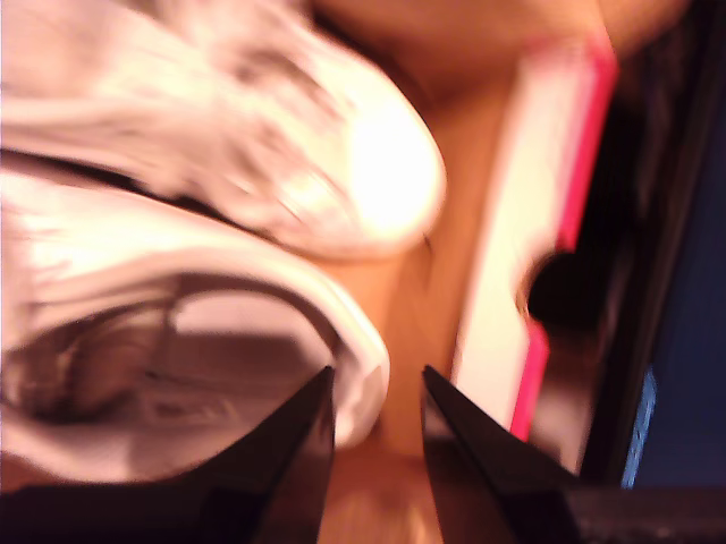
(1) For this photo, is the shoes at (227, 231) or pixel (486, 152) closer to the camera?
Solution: the shoes at (227, 231)
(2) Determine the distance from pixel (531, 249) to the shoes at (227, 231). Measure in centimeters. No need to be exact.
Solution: 12 cm
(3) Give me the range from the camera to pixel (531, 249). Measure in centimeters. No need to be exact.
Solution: 22 cm
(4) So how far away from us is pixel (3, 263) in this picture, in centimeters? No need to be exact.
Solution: 13 cm
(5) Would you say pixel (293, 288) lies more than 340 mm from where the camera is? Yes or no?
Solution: no
